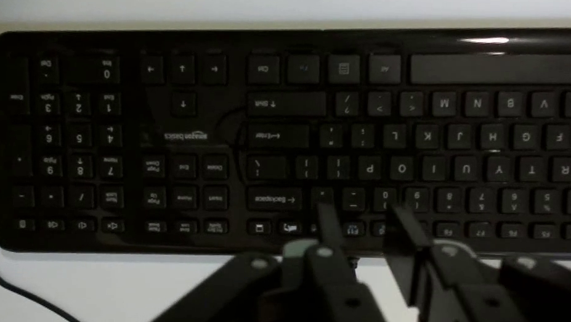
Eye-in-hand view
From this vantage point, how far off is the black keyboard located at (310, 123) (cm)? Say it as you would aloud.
twenty-seven centimetres
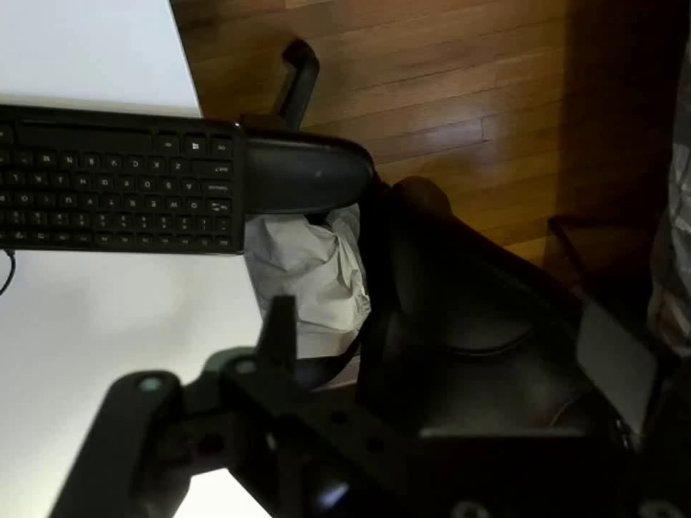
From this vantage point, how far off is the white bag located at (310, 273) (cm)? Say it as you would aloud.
seventy-nine centimetres
